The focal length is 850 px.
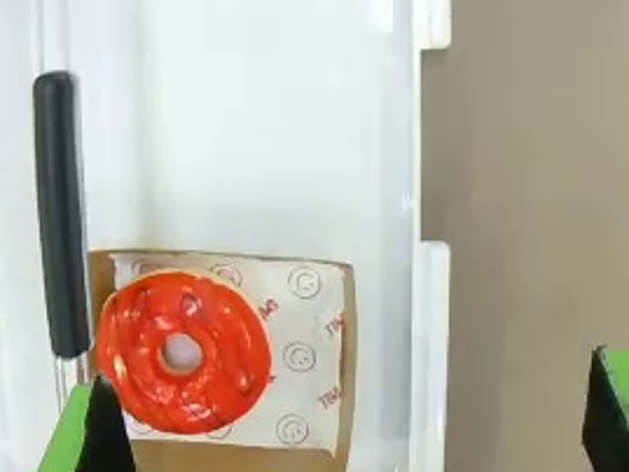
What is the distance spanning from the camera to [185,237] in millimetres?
458

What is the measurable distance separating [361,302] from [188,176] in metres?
0.115

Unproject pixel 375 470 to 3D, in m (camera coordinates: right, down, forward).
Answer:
(0.034, 0.132, 0.463)

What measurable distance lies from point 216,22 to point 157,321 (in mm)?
160

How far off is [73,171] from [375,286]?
22.7 centimetres

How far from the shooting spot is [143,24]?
433 mm

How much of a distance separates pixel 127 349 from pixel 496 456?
22.3 cm

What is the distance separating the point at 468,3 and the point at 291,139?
0.387ft

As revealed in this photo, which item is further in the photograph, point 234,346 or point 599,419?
point 234,346

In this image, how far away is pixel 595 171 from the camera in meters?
0.444

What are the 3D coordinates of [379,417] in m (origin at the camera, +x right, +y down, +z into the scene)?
(0.036, 0.100, 0.460)

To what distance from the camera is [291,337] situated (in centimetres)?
46.1

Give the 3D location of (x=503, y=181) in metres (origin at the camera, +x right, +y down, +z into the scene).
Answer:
(0.102, -0.028, 0.448)

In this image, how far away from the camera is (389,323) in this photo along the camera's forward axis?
1.481 feet

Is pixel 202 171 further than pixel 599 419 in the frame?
Yes

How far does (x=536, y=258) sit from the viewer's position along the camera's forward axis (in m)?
0.457

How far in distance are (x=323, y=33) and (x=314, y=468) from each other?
0.238 meters

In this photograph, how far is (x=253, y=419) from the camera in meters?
0.475

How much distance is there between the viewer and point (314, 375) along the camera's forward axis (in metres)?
0.466

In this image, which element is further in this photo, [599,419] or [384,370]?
[384,370]

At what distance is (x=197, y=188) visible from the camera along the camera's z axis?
451 mm
